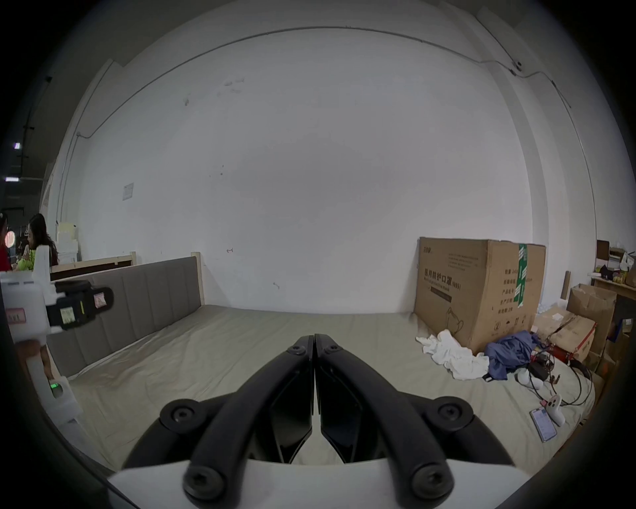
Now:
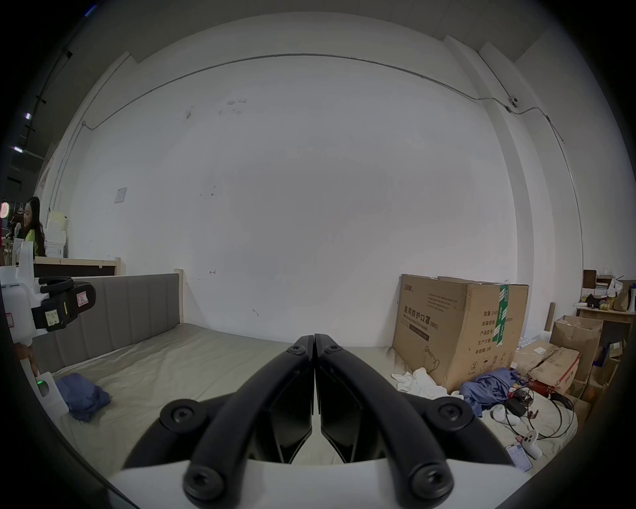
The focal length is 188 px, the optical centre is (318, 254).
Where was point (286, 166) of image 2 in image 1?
[293, 138]
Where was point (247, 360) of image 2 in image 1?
[272, 333]
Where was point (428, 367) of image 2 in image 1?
[452, 328]
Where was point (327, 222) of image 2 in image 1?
[341, 189]
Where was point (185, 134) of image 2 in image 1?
[186, 121]
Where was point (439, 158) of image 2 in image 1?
[448, 121]
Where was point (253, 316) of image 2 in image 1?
[275, 289]
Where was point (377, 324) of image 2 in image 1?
[398, 289]
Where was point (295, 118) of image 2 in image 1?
[297, 91]
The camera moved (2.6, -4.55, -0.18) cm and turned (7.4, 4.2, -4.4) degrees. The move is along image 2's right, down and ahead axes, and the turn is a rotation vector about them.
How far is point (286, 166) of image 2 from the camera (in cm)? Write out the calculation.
Match in image 1: (293, 138)
Lens distortion: too large to triangulate
Estimated depth ≈ 117.3 cm
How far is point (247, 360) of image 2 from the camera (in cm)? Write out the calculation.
Match in image 1: (272, 333)
Lens distortion: too large to triangulate
Estimated depth ≈ 79.9 cm
